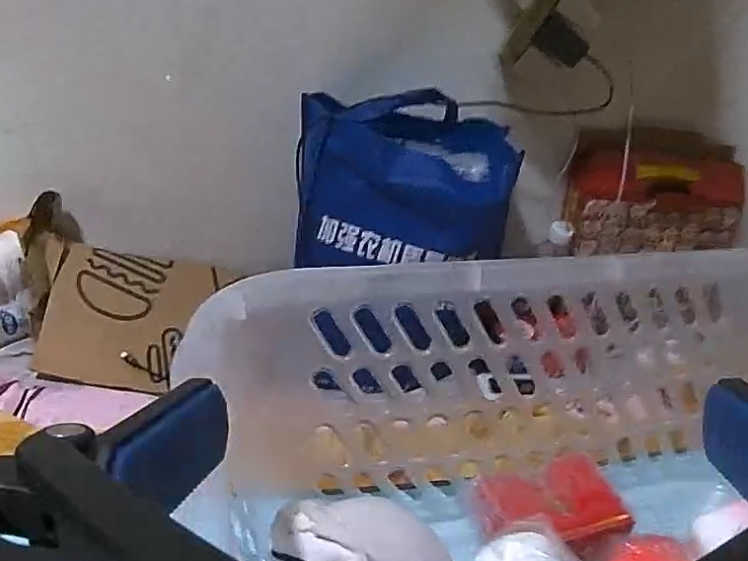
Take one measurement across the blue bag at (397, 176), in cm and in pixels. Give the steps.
Real span ≈ 25.8 cm
Opposite edges: (299, 179), (518, 173)
Span in pixels = √((518 - 299)² + (179 - 173)²) = 219 px
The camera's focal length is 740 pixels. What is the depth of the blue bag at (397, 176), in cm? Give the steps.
Depth = focal length × real span / span in pixels = 740 × 25.8 / 219 = 87.2 cm
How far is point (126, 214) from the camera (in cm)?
91.0
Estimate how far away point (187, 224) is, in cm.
93.3
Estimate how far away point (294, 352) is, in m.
0.269
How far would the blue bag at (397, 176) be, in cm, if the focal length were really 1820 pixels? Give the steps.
Depth = focal length × real span / span in pixels = 1820 × 25.8 / 219 = 214.4 cm
